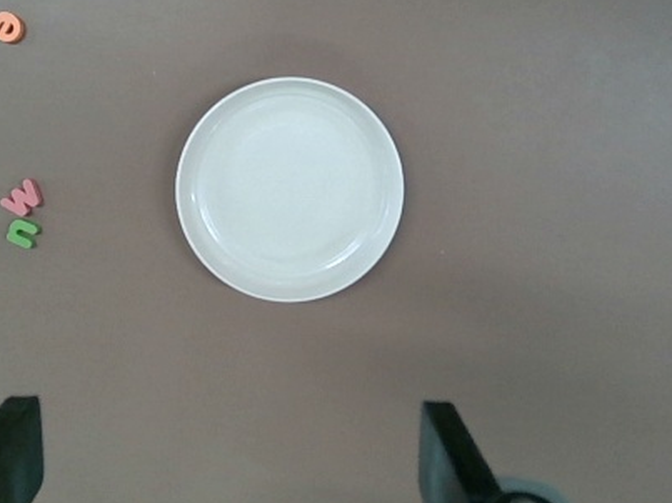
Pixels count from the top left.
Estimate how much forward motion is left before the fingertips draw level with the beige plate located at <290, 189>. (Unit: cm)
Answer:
Close to 42.1 centimetres.
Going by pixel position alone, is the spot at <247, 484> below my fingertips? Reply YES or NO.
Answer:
YES.
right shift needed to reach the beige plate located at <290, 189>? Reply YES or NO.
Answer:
YES
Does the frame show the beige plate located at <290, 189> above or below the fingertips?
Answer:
The beige plate located at <290, 189> appears above the fingertips in the frame.
